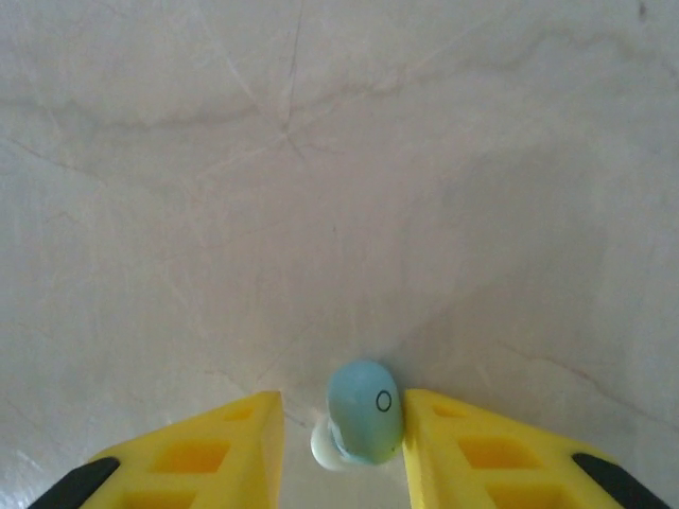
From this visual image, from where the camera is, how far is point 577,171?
0.077m

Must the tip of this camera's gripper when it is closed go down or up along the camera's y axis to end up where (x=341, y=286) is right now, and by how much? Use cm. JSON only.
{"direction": "up", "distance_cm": 2.8}

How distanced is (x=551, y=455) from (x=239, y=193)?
8.3 centimetres

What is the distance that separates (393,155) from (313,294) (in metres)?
0.037

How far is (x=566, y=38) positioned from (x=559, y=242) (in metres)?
0.037

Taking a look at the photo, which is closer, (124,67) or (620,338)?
(620,338)

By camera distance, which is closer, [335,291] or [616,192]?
[616,192]

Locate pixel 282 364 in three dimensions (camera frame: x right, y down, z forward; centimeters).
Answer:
(-1.3, 2.7, 10.4)

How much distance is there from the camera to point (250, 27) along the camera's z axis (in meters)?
0.097

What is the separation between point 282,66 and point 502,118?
0.163 ft

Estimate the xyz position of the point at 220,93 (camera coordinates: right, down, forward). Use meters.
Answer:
(-0.028, -0.040, 0.102)

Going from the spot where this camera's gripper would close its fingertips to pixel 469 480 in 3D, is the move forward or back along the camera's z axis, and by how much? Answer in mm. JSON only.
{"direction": "back", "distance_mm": 36}

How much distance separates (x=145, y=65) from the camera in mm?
108

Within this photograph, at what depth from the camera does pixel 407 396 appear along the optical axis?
86 millimetres

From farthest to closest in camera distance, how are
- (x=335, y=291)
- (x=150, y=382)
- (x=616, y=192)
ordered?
(x=150, y=382) > (x=335, y=291) > (x=616, y=192)

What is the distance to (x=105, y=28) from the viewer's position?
11.2 cm

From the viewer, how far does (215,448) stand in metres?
0.070

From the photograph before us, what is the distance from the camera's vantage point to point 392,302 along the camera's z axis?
0.092 m

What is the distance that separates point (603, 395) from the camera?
80mm

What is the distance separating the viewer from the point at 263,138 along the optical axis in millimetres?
99

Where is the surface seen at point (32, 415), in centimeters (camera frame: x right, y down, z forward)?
(-10.4, 5.5, 14.2)

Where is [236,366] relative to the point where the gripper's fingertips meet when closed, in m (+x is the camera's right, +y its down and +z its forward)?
(-0.027, -0.006, 0.017)

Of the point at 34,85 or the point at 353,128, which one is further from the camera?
the point at 34,85

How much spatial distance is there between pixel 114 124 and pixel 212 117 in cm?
3.3

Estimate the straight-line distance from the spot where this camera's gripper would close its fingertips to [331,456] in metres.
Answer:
0.011

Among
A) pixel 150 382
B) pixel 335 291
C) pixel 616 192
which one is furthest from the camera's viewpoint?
pixel 150 382

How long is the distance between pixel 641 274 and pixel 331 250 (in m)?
0.060
